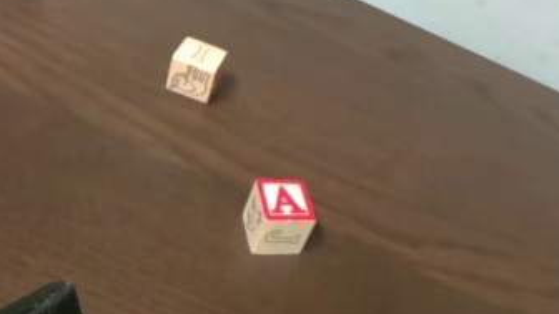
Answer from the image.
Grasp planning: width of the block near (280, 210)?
4.1 centimetres.
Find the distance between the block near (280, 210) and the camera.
28.8 centimetres.
